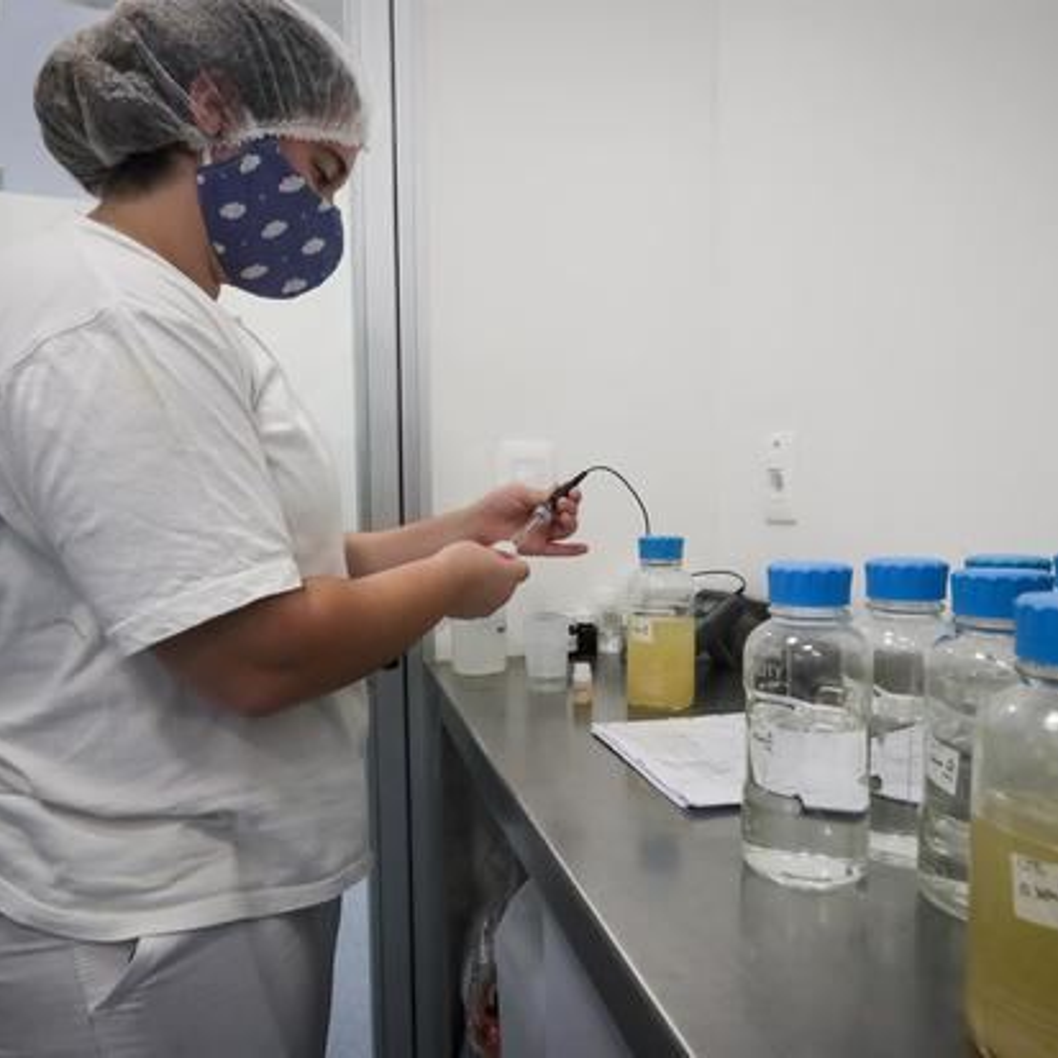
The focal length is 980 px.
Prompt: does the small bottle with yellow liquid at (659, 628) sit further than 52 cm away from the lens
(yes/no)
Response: yes

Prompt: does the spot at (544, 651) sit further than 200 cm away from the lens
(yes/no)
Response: no

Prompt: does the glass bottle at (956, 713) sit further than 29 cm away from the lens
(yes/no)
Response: yes

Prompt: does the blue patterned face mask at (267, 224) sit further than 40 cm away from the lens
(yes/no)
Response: yes

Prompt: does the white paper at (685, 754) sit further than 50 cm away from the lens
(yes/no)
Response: yes

